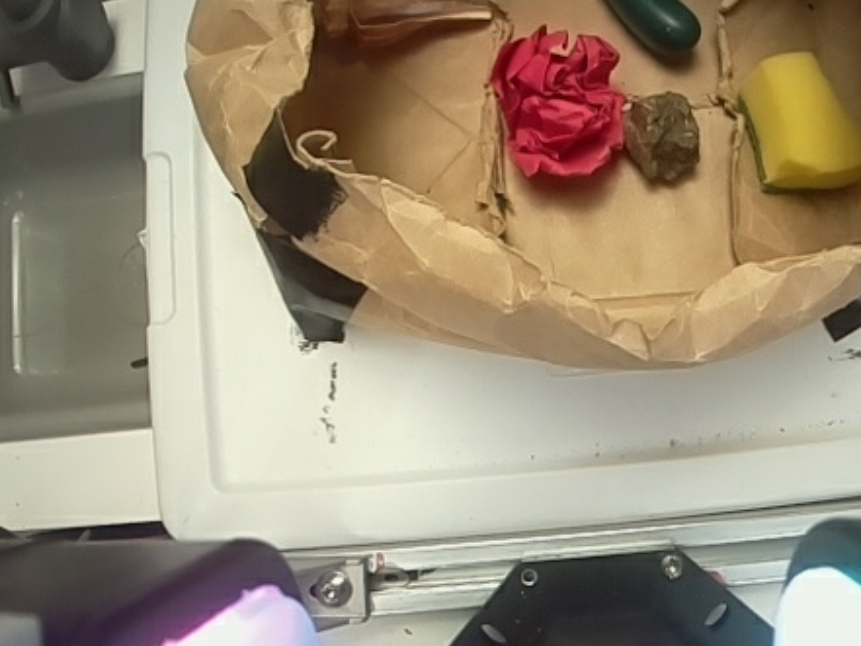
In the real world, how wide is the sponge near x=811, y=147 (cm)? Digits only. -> 3.8
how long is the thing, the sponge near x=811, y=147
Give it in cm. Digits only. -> 5.8
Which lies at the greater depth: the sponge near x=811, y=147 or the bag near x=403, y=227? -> sponge
